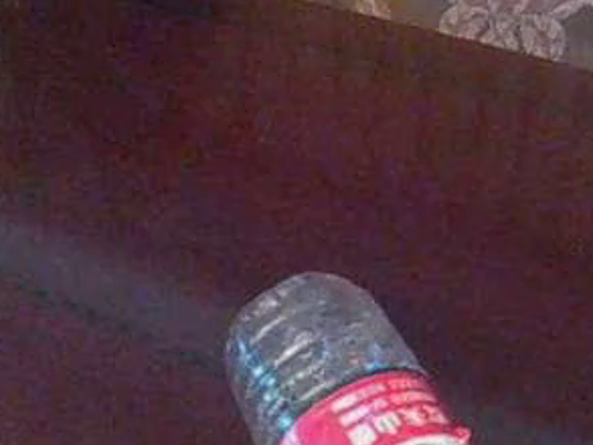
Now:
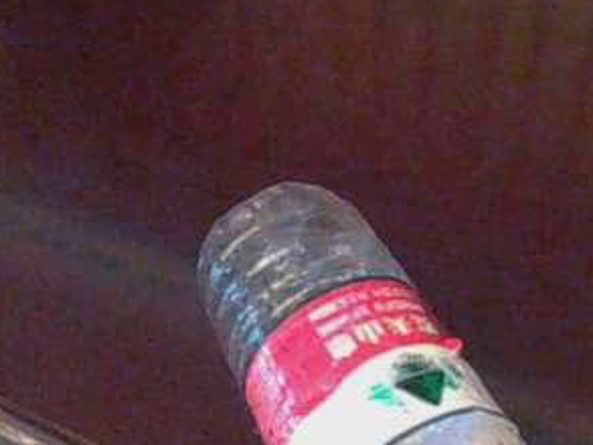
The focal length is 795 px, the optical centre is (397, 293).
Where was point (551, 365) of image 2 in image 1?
[548, 439]
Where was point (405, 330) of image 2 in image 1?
[419, 421]
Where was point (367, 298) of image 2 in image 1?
[384, 390]
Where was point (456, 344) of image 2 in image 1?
[464, 433]
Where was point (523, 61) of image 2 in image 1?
[522, 135]
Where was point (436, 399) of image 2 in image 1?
out of view
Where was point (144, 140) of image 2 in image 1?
[166, 210]
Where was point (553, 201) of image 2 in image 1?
[551, 276]
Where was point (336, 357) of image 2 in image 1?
out of view
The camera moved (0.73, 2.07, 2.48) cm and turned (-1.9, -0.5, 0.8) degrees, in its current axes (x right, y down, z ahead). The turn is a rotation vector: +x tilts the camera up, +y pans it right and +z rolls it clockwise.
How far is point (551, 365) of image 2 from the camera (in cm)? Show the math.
In image 1: (548, 439)
Lens distortion: small
Corrected for the turn = (548, 439) rotated by (1.9, 0.5, -0.8) degrees = (556, 410)
Disparity in y = 410 − 365 = 45 px
Pixels from centre = 410 − 293 = 117 px
Depth = (focal length × move down − pixels from centre × move ahead) ÷ disparity = (795 × 2.07 − 117 × 2.48) ÷ 45 = (1645.65 − 290.16) ÷ 45 = 1355.49 ÷ 45 = 30.1 cm
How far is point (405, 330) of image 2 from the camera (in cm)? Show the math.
In image 1: (419, 421)
Lens distortion: small
Corrected for the turn = (419, 421) rotated by (1.9, 0.5, -0.8) degrees = (427, 394)
Disparity in y = 394 − 330 = 64 px
Pixels from centre = 394 − 293 = 101 px
Depth = (focal length × move down − pixels from centre × move ahead) ÷ disparity = (795 × 2.07 − 101 × 2.48) ÷ 64 = (1645.65 − 250.48) ÷ 64 = 1395.17 ÷ 64 = 21.8 cm
